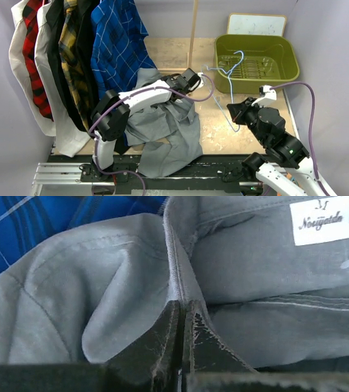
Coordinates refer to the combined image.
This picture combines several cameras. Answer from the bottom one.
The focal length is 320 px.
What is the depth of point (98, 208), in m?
0.214
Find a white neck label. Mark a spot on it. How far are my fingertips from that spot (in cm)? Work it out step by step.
Where the fingertips would meet: pixel (185, 306), depth ≈ 14.8 cm
White neck label: pixel (322, 220), depth ≈ 16.0 cm
Ahead = object depth - fingertip depth = 16.0 - 14.8 = 1.2 cm
Right of the fingertips ≈ 6.8 cm
Down from the fingertips ≈ -4.1 cm
Distance = sqrt(ahead^2 + right^2 + down^2) = sqrt(1.2^2 + 6.8^2 + (-4.1)^2) = 8.0 cm
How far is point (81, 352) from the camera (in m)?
0.177
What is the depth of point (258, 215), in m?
0.175
